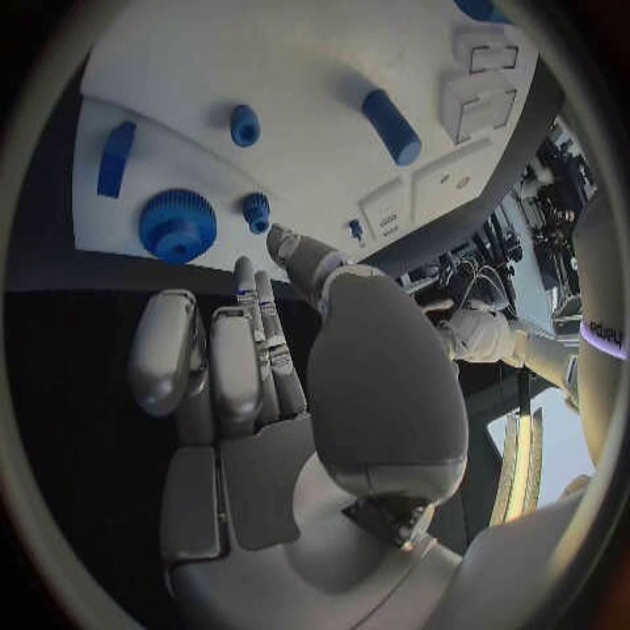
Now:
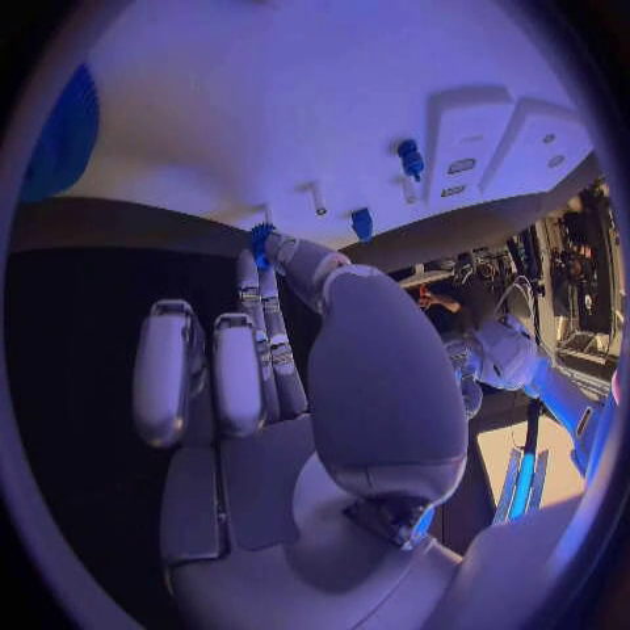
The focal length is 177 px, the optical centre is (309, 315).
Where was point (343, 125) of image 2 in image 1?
[318, 225]
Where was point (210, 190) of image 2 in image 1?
[252, 261]
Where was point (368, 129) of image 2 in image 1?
[330, 222]
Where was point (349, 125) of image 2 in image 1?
[321, 224]
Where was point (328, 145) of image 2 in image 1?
[312, 233]
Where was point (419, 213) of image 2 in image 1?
[376, 247]
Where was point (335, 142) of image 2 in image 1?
[315, 232]
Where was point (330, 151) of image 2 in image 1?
[313, 235]
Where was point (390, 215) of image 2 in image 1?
[356, 254]
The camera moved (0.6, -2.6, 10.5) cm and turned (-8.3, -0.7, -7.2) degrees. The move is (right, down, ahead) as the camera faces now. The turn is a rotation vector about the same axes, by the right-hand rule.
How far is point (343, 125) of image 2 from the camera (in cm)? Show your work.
Same point in image 1: (318, 225)
Lens distortion: too large to triangulate
Depth ≈ 7.3 cm
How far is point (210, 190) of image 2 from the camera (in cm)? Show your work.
Same point in image 1: (252, 261)
Lens distortion: too large to triangulate
Depth ≈ 9.6 cm
